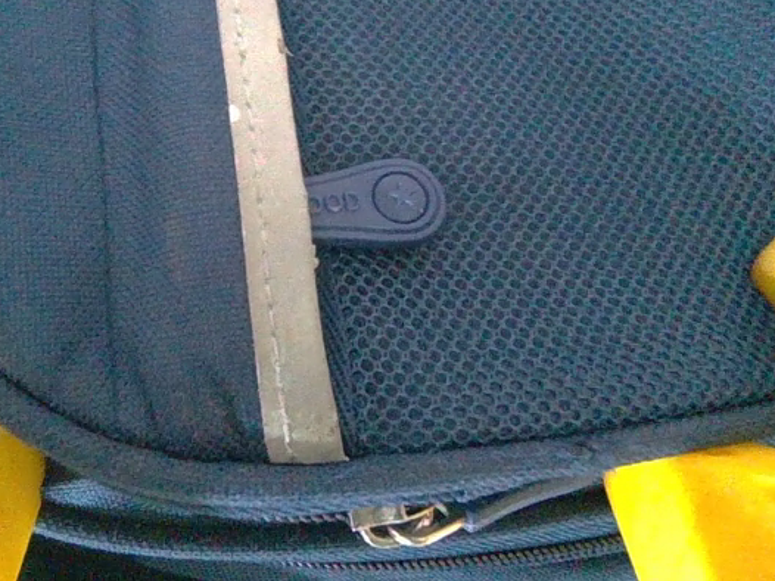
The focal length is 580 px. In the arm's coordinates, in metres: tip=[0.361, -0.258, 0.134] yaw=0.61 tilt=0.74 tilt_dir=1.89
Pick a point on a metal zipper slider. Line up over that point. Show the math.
Metal zipper slider: pixel (401, 521)
Spot straight below the gripper: (320, 454)
Gap right in the picture ≈ 0.012 m
Gap up in the picture ≈ -0.009 m
Picture right, in the arm's axes = (cos(yaw), sin(yaw)) = (cos(0.61), sin(0.61)) = (0.820, 0.573)
Picture up, in the arm's axes = (-sin(yaw), cos(yaw)) = (-0.573, 0.820)
Move = gap right · picture right + gap up · picture up = 0.012 · (0.820, 0.573) + (-0.009) · (-0.573, 0.820) = (0.015, -0.001) m
Target = tip + move = (0.361, -0.258) + (0.015, -0.001) = (0.376, -0.259) m
Distance to move = √(0.015² + (-0.001)²) = 0.015 m
Lined up before the move (within 0.02 m)? 0.015 < 0.02, so yes
